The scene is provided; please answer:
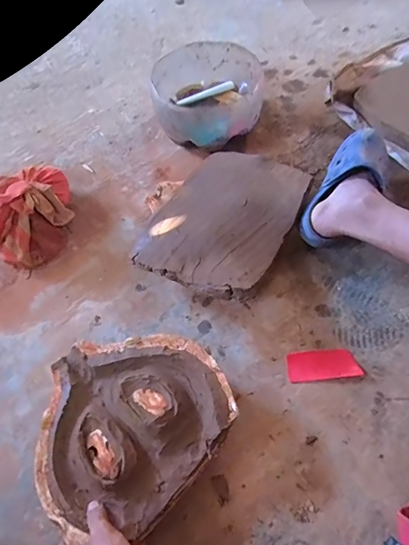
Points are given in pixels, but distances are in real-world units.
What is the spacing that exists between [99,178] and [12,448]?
0.537m

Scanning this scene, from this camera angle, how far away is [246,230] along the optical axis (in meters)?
0.673

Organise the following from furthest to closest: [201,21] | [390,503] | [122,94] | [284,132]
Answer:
1. [201,21]
2. [122,94]
3. [284,132]
4. [390,503]

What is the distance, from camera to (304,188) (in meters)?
0.695

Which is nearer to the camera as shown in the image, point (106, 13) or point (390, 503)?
point (390, 503)

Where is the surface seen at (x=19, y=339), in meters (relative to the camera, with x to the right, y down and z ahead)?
(-0.317, 0.114, 0.672)

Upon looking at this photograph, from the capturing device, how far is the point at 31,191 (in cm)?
69.6

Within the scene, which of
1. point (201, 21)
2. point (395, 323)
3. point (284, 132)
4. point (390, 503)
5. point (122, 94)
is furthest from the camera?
point (201, 21)

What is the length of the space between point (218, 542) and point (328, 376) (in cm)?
27.1

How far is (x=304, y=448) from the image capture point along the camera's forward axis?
0.550 m

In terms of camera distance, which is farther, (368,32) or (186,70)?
(368,32)

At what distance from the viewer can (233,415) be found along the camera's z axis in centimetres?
52.3

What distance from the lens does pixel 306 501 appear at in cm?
52.1

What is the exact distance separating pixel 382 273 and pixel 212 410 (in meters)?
0.379

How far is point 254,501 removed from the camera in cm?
52.8

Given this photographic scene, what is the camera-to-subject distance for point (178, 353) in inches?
22.65

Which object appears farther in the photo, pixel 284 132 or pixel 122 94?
pixel 122 94

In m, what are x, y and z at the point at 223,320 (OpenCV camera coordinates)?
(0.031, 0.081, 0.662)

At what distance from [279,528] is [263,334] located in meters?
0.266

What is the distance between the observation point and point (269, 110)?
0.937 m

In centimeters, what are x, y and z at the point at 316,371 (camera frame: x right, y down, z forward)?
(17.3, 15.2, 60.3)

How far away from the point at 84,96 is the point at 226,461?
910 mm

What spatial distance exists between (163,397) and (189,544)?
0.185 meters
